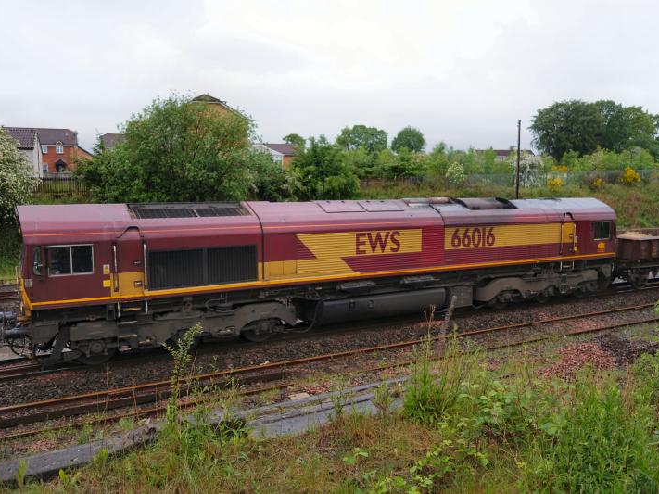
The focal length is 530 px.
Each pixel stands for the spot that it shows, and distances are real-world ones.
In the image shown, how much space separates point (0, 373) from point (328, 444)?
29.1 feet

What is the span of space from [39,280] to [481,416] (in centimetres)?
943

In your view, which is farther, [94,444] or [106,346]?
[106,346]

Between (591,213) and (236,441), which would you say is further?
(591,213)

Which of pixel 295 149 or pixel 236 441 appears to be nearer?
pixel 236 441

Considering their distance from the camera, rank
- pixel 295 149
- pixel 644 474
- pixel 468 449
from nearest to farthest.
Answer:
pixel 644 474
pixel 468 449
pixel 295 149

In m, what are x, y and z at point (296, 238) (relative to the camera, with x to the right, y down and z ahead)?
(-0.88, -0.22, 14.05)

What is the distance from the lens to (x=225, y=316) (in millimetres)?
13449

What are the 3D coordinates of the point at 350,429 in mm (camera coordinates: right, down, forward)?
(307, 2619, 7596)

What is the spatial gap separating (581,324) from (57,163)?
6435 centimetres

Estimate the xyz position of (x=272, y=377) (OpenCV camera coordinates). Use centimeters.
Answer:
(-127, 295, 1200)

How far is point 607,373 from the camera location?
1053 cm

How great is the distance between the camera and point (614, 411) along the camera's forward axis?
6.09m

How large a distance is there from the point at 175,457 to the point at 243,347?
24.9 feet

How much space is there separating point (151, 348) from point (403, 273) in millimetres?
7303

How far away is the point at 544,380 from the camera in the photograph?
8735mm

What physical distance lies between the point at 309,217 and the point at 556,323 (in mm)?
8451

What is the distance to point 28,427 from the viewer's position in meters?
9.80

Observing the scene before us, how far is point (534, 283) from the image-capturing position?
1816 cm

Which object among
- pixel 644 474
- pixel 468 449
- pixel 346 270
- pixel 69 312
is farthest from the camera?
pixel 346 270

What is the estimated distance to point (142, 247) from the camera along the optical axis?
1233cm

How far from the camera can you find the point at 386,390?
827 cm

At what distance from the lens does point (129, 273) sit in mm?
12216
